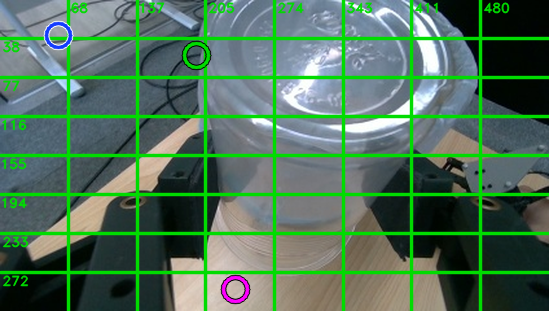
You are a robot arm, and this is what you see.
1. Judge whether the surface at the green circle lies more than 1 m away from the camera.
yes
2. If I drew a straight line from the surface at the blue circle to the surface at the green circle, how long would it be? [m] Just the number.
0.875
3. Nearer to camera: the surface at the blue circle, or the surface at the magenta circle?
surface at the magenta circle
